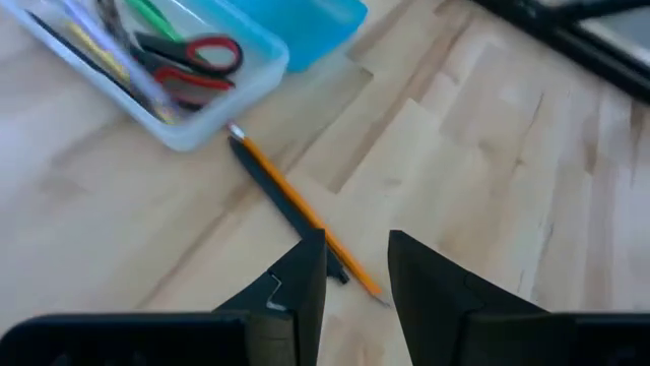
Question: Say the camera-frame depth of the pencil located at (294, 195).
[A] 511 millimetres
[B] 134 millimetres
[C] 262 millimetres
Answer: C

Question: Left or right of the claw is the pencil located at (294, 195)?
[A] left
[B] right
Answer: A

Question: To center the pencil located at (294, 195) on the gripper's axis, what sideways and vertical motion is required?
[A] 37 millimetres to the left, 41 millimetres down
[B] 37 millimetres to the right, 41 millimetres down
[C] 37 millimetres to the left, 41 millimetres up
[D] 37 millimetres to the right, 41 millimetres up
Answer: A

